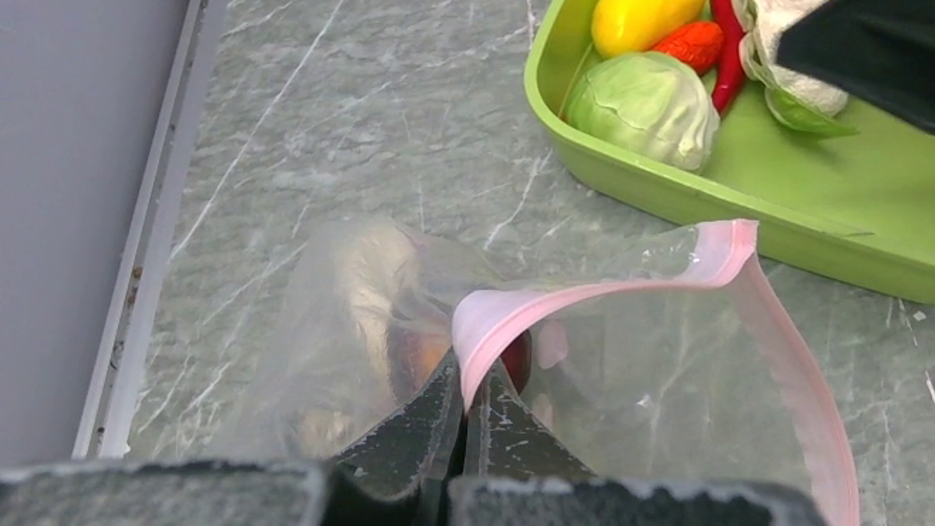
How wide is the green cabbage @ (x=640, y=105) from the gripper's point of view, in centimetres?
8.9 cm
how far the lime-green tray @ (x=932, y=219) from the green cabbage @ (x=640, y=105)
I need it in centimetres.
22.8 cm
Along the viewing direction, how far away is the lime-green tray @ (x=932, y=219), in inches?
16.4 in
